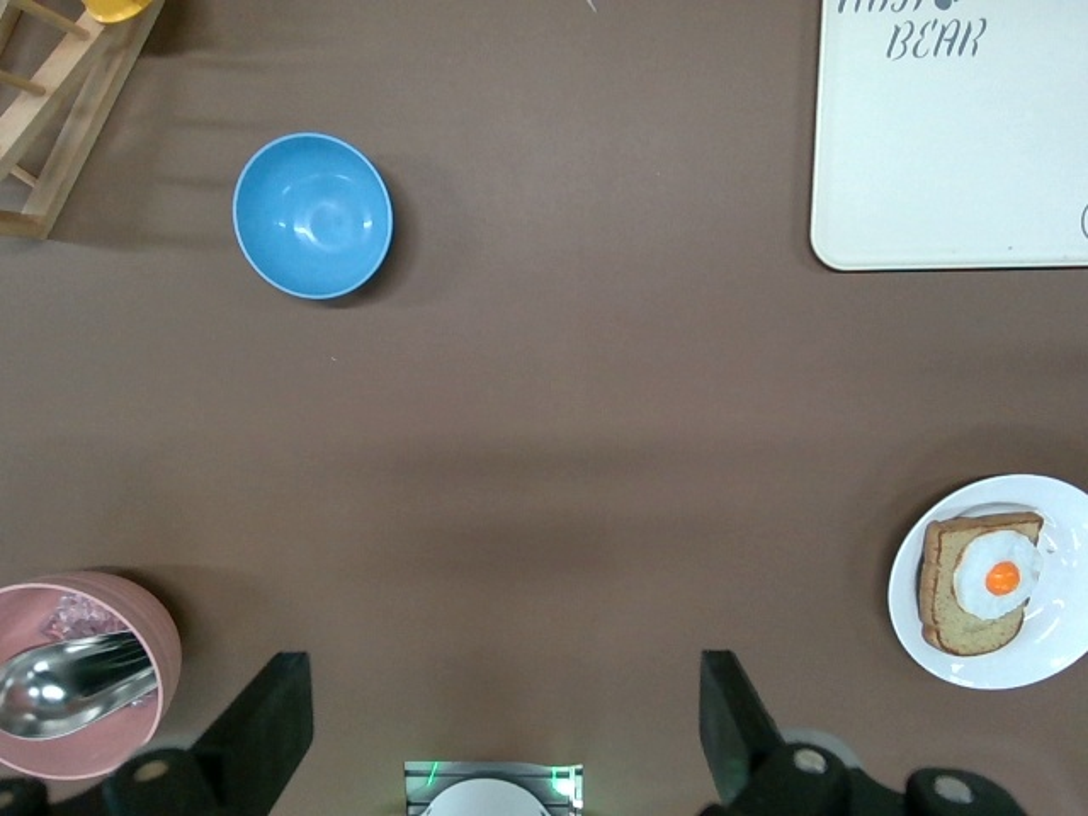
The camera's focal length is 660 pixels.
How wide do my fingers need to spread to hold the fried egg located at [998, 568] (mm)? 88 mm
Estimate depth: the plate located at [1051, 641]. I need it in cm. 64.4 cm
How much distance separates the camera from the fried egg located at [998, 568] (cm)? 61.1 cm
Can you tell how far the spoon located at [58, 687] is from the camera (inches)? 24.0 in
